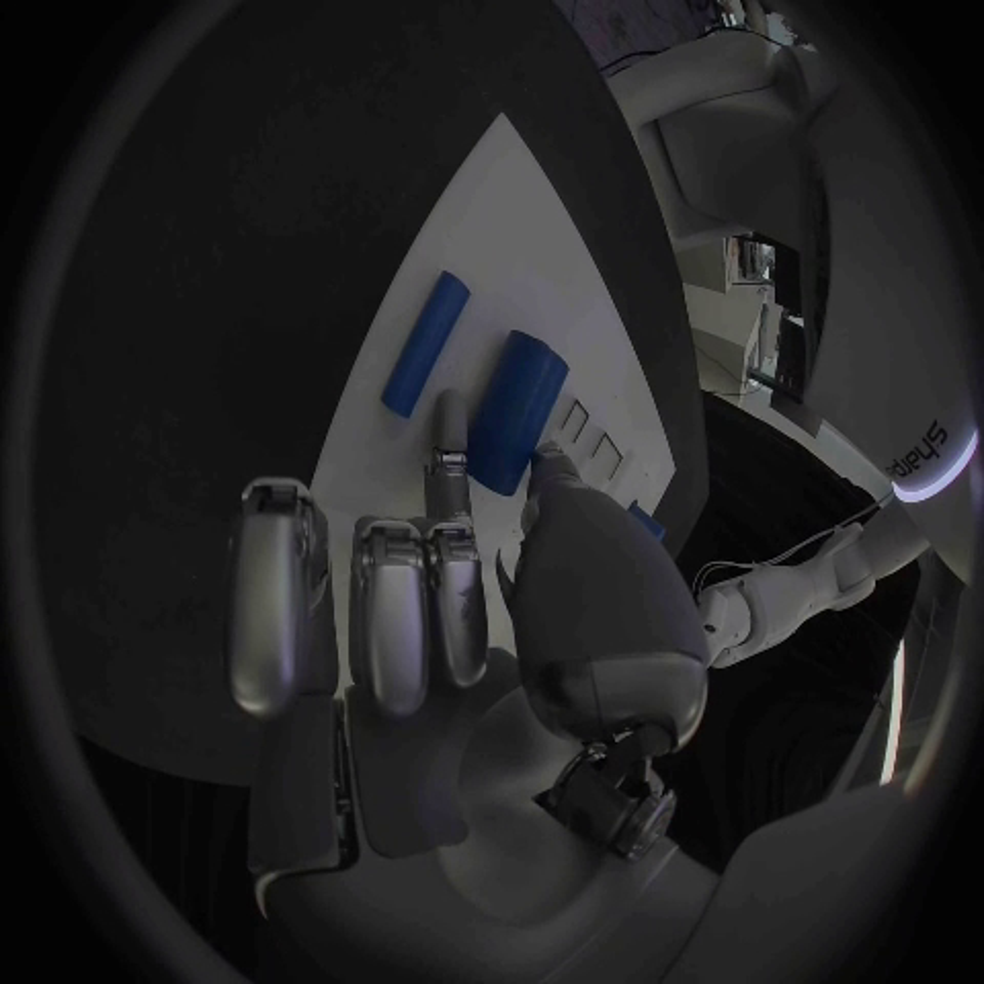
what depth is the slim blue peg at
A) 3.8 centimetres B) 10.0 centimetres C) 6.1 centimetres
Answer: B
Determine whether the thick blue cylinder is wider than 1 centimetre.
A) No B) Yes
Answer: B
